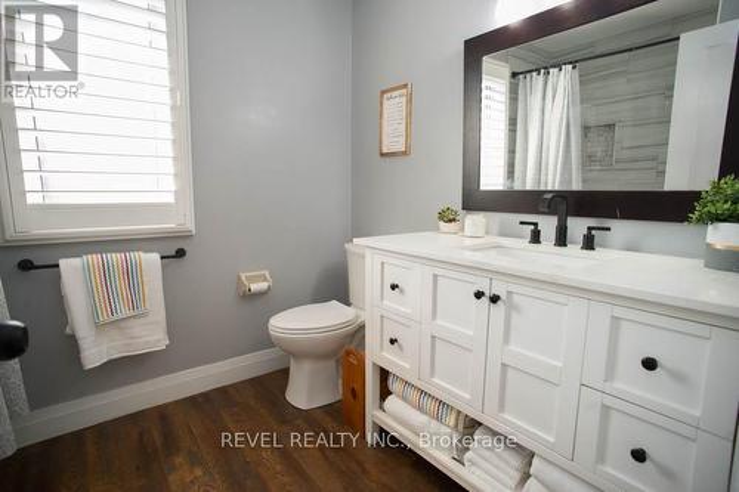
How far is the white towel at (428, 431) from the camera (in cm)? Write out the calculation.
Edge pixels: (382, 404), (463, 453)
Physical size ≈ 36.5 cm
Apparent size = sqrt((463 - 382)^2 + (453 - 404)^2) = 95 px
Focal length ≈ 380 px
Depth = focal length * physical size / apparent size = 380 * 36.5 / 95 = 146.0 cm
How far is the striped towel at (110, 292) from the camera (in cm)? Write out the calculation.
Edge pixels: (110, 252), (118, 320)
Physical size ≈ 30.9 cm
Apparent size = sqrt((118 - 110)^2 + (320 - 252)^2) = 68 px
Depth = focal length * physical size / apparent size = 380 * 30.9 / 68 = 172.7 cm
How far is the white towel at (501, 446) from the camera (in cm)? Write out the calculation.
Edge pixels: (473, 435), (530, 465)
Physical size ≈ 21.1 cm
Apparent size = sqrt((530 - 473)^2 + (465 - 435)^2) = 64 px
Depth = focal length * physical size / apparent size = 380 * 21.1 / 64 = 125.3 cm
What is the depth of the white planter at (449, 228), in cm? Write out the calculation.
Edge pixels: (438, 227), (461, 227)
Physical size ≈ 11.0 cm
Apparent size = 461 - 438 = 23 px
Depth = focal length * physical size / apparent size = 380 * 11.0 / 23 = 181.7 cm
